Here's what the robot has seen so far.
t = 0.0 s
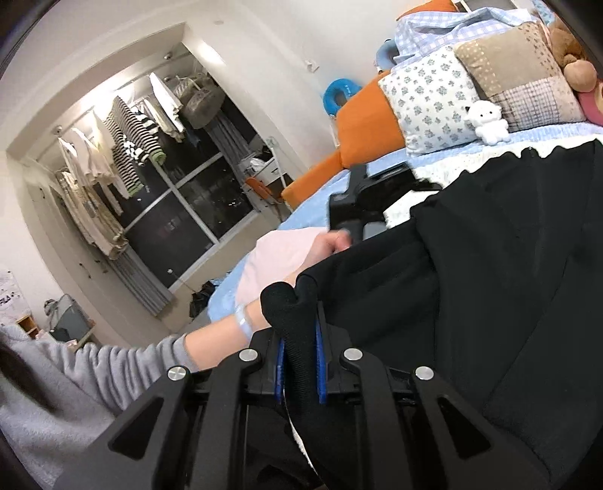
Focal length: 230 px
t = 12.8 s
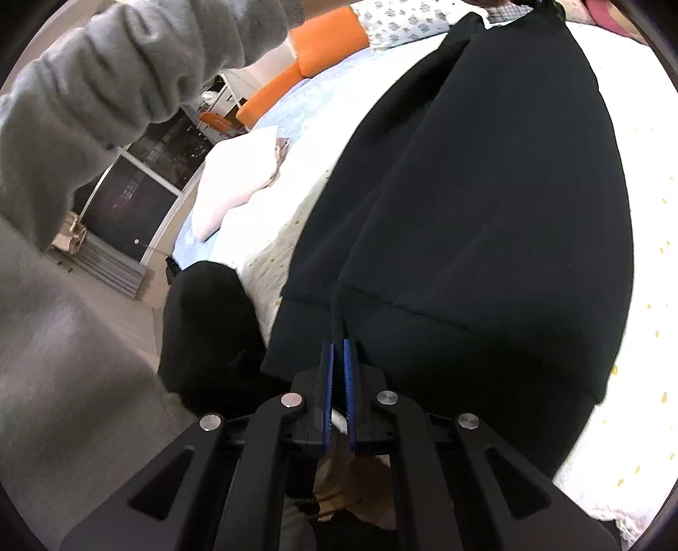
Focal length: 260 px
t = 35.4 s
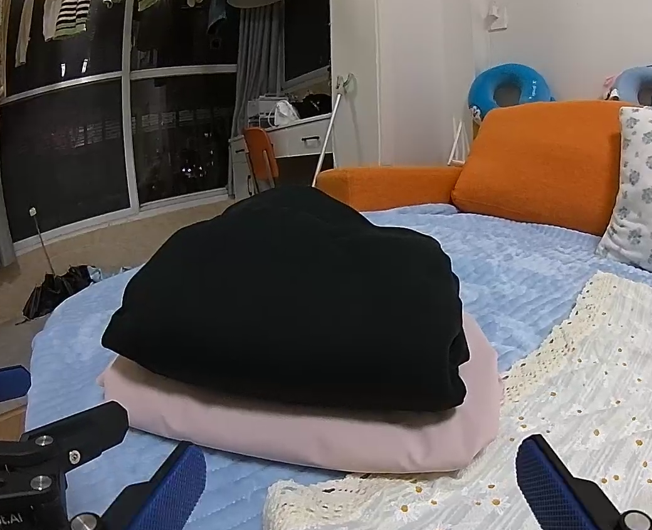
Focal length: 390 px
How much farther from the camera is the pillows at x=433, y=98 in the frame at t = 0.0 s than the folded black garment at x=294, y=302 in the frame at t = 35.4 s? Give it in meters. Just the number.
0.36
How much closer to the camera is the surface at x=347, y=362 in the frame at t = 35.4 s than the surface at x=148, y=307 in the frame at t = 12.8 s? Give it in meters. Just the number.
1.98
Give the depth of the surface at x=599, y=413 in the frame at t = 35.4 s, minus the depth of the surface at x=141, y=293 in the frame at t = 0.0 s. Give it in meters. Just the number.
-1.88
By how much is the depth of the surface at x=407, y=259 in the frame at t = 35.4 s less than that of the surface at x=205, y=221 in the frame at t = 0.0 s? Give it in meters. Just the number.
2.45
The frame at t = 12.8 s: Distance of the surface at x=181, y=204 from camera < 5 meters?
Yes
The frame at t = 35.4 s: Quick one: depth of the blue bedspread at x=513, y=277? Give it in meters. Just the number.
0.54
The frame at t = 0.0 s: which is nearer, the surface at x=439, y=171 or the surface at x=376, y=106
surface at x=439, y=171
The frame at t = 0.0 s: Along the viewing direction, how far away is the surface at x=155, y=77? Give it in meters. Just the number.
1.36
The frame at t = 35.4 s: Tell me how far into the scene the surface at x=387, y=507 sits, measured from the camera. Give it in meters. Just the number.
0.19
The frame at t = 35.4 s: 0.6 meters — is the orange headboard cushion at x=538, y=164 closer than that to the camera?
No
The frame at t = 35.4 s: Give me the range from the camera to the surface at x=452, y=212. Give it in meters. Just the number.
1.08
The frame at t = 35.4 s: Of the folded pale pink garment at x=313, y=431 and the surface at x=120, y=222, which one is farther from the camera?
surface at x=120, y=222
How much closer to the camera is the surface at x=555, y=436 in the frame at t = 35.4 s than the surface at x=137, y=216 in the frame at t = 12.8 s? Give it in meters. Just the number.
1.81
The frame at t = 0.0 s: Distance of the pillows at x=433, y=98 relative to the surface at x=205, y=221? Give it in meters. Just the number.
2.71
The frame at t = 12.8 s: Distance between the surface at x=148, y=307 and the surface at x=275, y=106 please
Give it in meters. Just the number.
2.34
